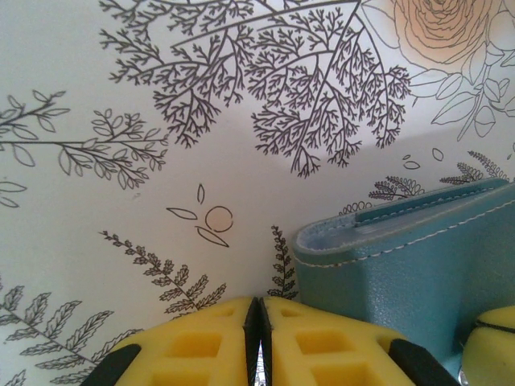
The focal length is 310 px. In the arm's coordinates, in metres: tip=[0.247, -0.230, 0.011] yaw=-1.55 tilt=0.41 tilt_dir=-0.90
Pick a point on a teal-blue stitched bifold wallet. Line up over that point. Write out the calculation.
Teal-blue stitched bifold wallet: pixel (415, 265)
Where the gripper would land: (266, 308)
Gap right in the image ~ 0.028 m
Gap up in the image ~ 0.020 m
Image right, in the arm's axes = (cos(yaw), sin(yaw)) = (cos(-1.55), sin(-1.55)) = (0.021, -1.000)
Image up, in the arm's axes = (-sin(yaw), cos(yaw)) = (1.000, 0.021)
Move = gap right * image right + gap up * image up = 0.028 * (0.021, -1.000) + 0.020 * (1.000, 0.021) = (0.021, -0.028) m
New position = tip + move = (0.247, -0.230) + (0.021, -0.028) = (0.268, -0.258) m
Distance to move = sqrt(0.021**2 + (-0.028)**2) = 0.035 m
Lined up before the move (within 0.02 m)? 0.035 >= 0.02, so no
